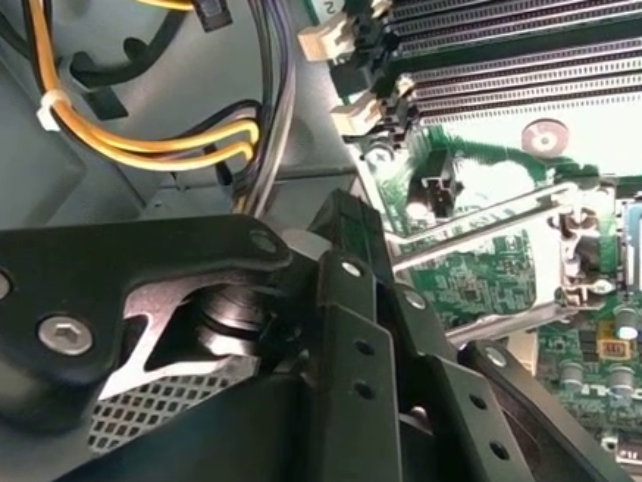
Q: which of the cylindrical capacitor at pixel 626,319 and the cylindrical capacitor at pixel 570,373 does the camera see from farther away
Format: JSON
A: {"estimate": "cylindrical capacitor at pixel 570,373"}
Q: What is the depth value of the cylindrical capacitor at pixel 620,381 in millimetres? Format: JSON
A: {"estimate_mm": 201}
